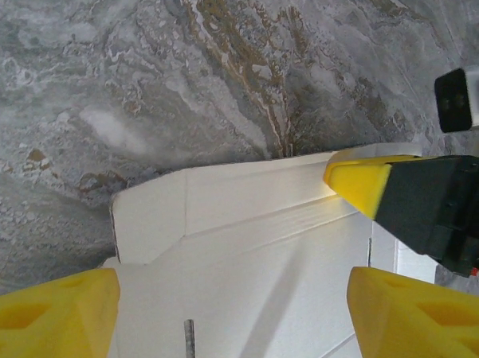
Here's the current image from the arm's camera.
Operator: how far till the fingertips are even with the white cardboard at (245, 249)
Report lengths in inches. Digits only.
Robot: 3.4
Operator: Is the closest approach of the TCP's axis to the white cardboard at (245, 249) within 1 inch? Yes or no?
Robot: No
